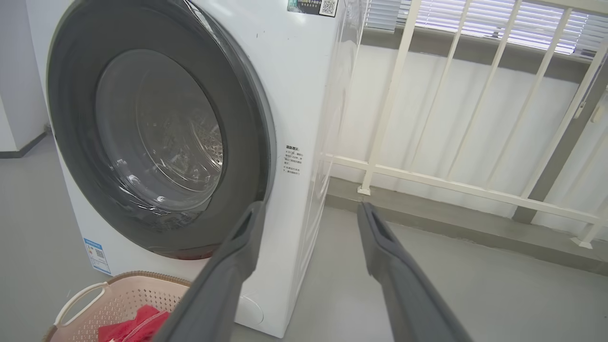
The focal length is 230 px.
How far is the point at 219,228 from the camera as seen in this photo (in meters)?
0.43

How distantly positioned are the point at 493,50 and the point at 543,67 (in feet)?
0.74

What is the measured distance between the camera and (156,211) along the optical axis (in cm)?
49.7

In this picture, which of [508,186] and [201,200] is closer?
[201,200]

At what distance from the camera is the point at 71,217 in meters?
0.88

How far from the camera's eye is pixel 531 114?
3.593 feet

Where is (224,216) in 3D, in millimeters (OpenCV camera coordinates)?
(-141, 85, 422)

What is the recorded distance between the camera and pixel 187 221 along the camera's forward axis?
1.533 feet

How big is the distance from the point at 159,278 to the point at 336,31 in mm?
632

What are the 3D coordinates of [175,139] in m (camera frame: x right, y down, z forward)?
(-0.271, -0.064, 0.494)

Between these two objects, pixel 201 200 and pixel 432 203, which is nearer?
pixel 201 200

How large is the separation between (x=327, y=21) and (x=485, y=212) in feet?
5.16

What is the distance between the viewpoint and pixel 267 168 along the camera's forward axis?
1.191ft

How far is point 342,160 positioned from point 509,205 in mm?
1027

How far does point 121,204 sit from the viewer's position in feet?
1.61

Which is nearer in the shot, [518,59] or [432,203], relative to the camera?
[518,59]

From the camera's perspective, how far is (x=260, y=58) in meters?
0.35

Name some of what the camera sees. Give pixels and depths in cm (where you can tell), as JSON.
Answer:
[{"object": "cream-painted railing", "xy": [456, 186], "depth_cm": 119.9}, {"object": "white wall", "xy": [9, 95]}]
